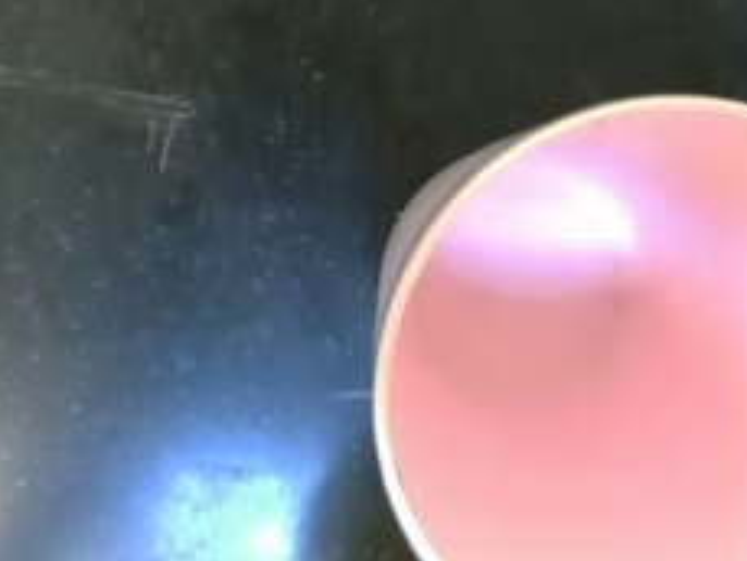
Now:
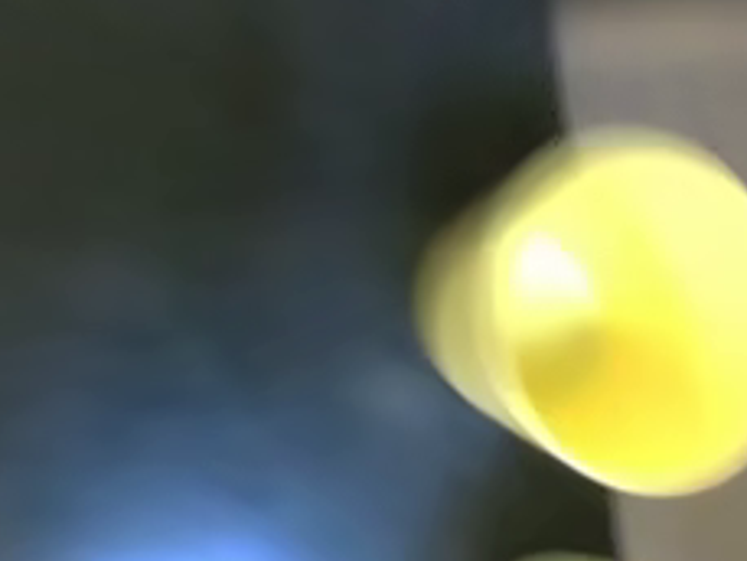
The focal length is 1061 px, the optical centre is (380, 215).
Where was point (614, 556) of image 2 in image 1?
out of view
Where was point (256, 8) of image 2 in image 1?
[217, 256]
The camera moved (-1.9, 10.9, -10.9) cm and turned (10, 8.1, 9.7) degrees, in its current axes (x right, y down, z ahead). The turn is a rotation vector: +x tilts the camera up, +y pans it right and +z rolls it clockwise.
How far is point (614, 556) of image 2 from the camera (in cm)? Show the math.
In image 1: out of view, so can't triangulate
Depth by eye ~ 31.7 cm
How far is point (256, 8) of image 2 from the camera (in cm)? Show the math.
In image 1: (217, 256)
Lens distortion: small
Without the rotation = (217, 256) rotated by (-10, -8.1, -9.7) degrees = (79, 491)
Parallax in y = 491 - 8 = 483 px
Pixels from centre = 491 - 215 = 276 px
Depth = (focal length * move down - pixels from centre * move ahead) / parallax = (1061 * 10.9 - 276 * (-10.9)) / 483 = (11564.9 - (-3008.4)) / 483 = 14573.3 / 483 = 30.2 cm
